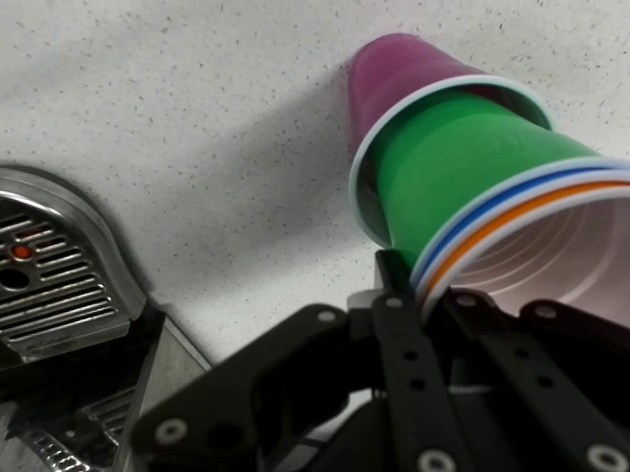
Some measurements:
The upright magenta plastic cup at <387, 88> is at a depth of 21.4 centimetres.
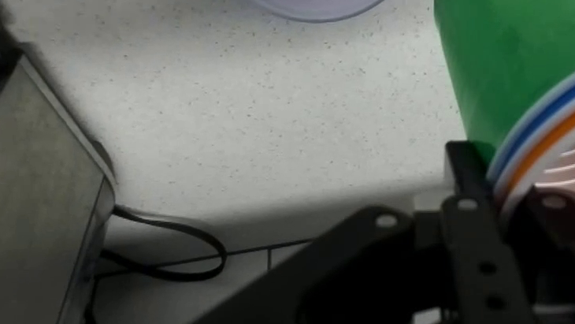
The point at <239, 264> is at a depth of 67.7 centimetres.
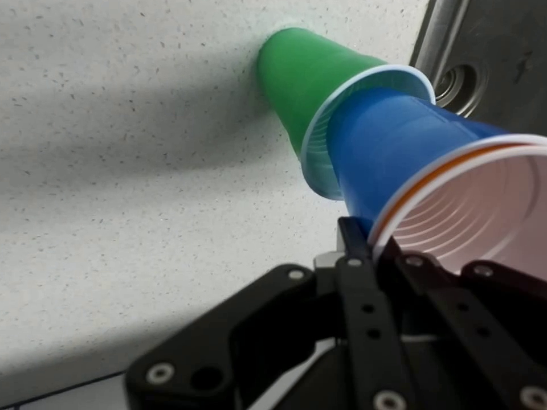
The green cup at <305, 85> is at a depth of 24.1 centimetres.
